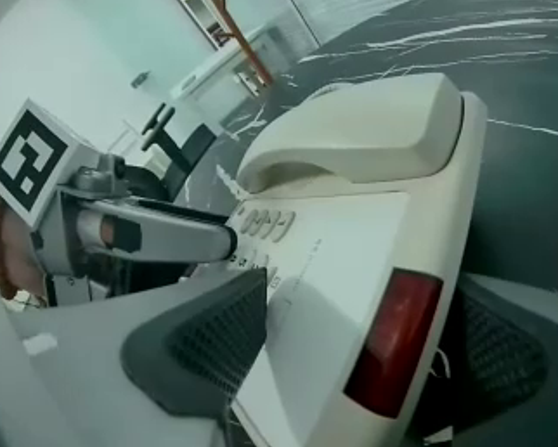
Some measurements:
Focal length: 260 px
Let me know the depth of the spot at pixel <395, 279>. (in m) ~0.070 m
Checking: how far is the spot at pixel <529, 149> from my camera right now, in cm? ~11.1 cm
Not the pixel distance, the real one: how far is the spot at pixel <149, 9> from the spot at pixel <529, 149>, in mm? ~3352 mm
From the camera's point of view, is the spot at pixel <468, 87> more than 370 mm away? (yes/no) no
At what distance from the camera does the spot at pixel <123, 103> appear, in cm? ~262.1 cm
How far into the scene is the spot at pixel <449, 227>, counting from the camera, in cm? ~6.4 cm
